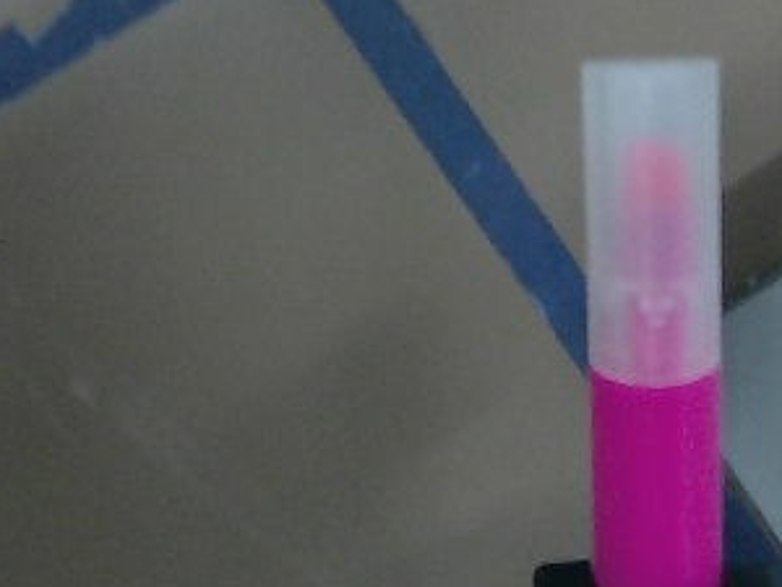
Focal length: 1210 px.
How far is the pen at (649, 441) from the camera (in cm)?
14.5
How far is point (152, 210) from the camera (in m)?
0.197
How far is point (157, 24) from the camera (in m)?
0.193
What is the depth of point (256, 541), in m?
0.208
